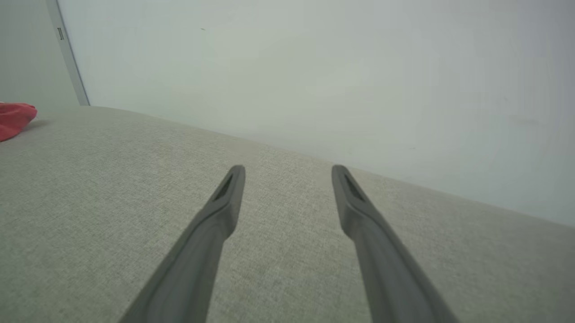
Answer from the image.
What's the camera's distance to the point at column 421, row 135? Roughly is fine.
Somewhere near 408 millimetres.
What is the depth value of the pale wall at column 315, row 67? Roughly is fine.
Approximately 436 millimetres.
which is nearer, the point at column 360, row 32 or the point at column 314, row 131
It looks like the point at column 360, row 32 is nearer.
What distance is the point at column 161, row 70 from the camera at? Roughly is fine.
The point at column 161, row 70 sits about 607 millimetres away.
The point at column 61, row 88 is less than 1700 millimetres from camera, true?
Yes.
